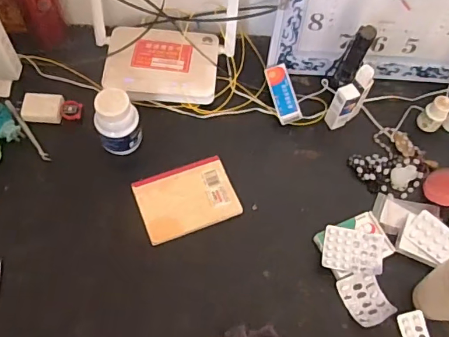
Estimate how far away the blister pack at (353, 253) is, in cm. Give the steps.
Edge pixels: (322, 245), (383, 255)
Physical span ≈ 9.3 cm
Span in pixels = √((383 − 322)² + (255 − 245)²) = 62 px
Focal length ≈ 460 px
Depth = focal length × physical span / span in pixels = 460 × 9.3 / 62 = 69.0 cm
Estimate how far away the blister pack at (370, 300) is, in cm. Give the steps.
Edge pixels: (348, 275), (380, 323)
Physical span ≈ 8.3 cm
Span in pixels = √((380 − 348)² + (323 − 275)²) = 58 px
Depth = focal length × physical span / span in pixels = 460 × 8.3 / 58 = 65.8 cm
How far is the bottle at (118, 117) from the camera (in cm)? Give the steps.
Edge pixels: (118, 88), (118, 155)
Physical span ≈ 10.4 cm
Span in pixels = 155 − 88 = 67 px
Depth = focal length × physical span / span in pixels = 460 × 10.4 / 67 = 71.4 cm
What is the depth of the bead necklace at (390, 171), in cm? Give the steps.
Edge pixels: (347, 161), (427, 172)
Physical span ≈ 13.4 cm
Span in pixels = √((427 − 347)² + (172 − 161)²) = 81 px
Depth = focal length × physical span / span in pixels = 460 × 13.4 / 81 = 76.1 cm
